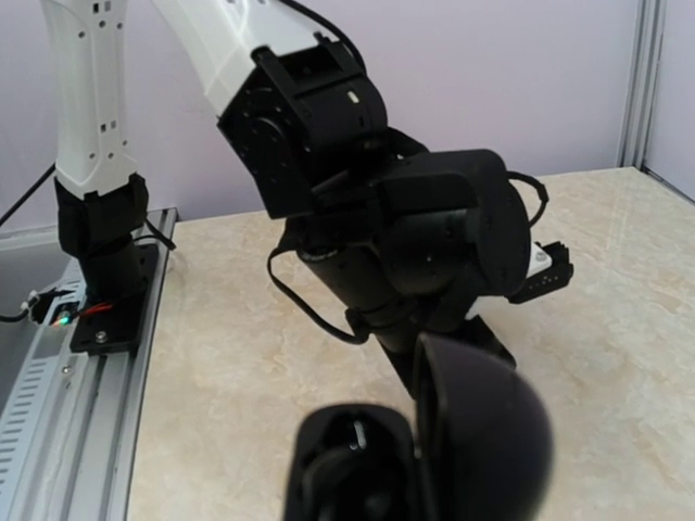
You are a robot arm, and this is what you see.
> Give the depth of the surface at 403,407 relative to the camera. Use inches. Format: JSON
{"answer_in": 16.7}
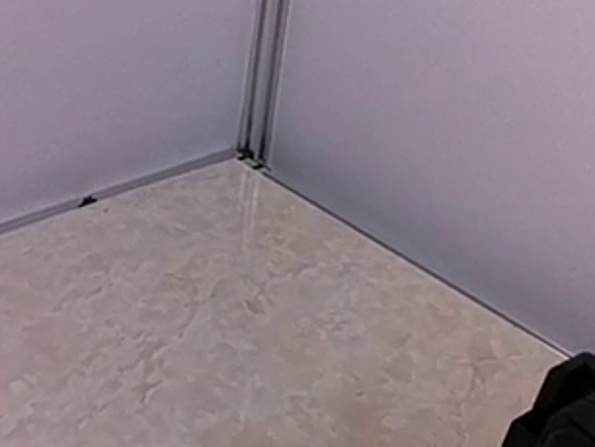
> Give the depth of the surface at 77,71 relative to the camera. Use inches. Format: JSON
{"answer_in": 27.0}
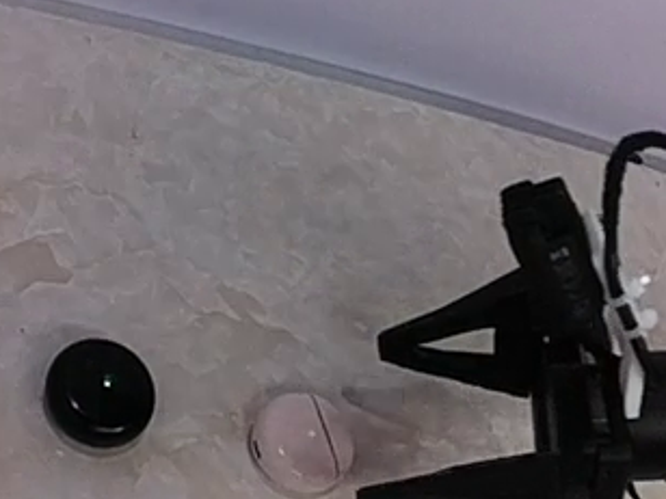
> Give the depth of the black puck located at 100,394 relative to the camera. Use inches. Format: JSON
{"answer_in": 12.3}
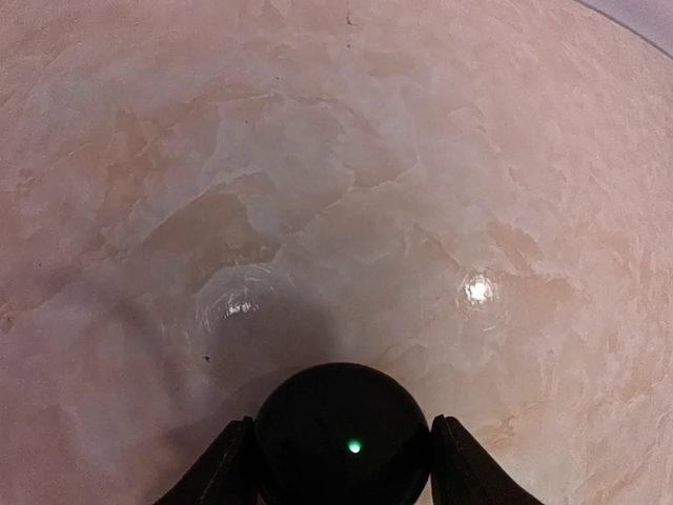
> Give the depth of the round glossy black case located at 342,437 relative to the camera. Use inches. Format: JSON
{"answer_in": 3.4}
